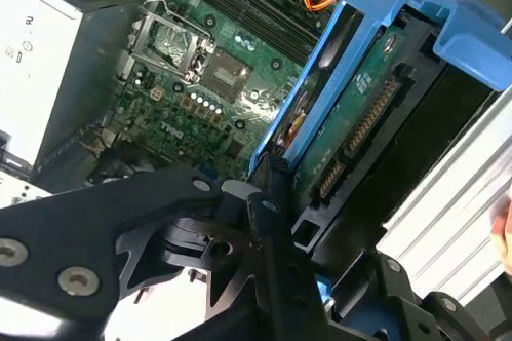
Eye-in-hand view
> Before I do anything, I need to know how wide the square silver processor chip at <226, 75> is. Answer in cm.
About 4.1 cm across.
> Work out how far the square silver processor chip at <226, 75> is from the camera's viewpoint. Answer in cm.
The square silver processor chip at <226, 75> sits about 41.7 cm away.
